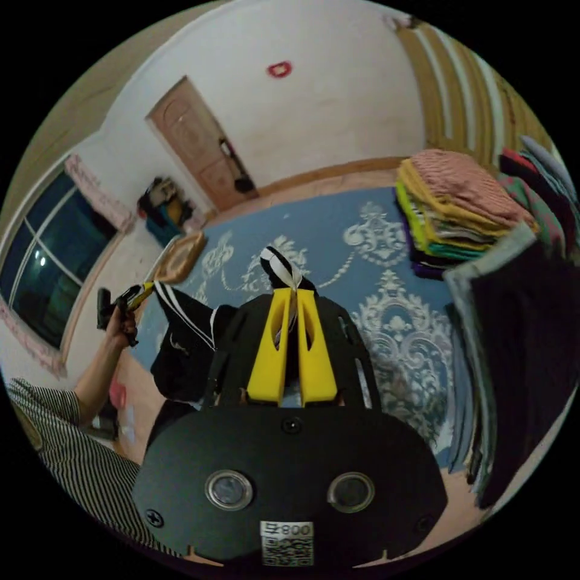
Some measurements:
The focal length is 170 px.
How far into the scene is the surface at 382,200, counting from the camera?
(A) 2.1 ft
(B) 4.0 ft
(A)
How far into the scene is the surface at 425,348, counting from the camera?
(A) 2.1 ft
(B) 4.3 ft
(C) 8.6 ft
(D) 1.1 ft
(D)
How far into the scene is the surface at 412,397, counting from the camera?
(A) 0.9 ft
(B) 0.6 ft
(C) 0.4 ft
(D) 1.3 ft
(A)
